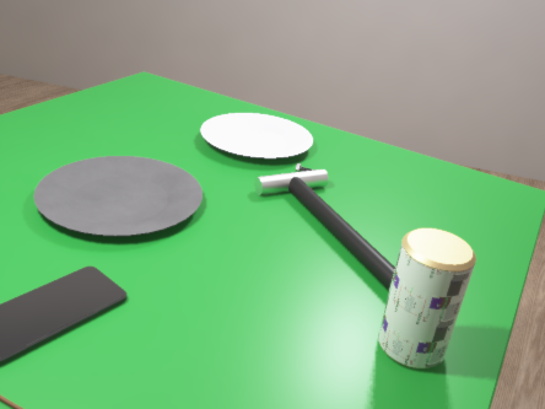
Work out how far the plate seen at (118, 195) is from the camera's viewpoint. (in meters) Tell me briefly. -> The z-distance from the camera to the plate seen at (118, 195) is 0.776m.
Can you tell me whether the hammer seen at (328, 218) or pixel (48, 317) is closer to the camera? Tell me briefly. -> Of the hammer seen at (328, 218) and pixel (48, 317), the shallower in depth is pixel (48, 317).
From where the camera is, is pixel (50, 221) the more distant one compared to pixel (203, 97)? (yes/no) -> no
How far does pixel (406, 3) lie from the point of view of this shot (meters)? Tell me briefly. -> The range from the camera to pixel (406, 3) is 2.726m.
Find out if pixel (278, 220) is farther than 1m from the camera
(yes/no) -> no
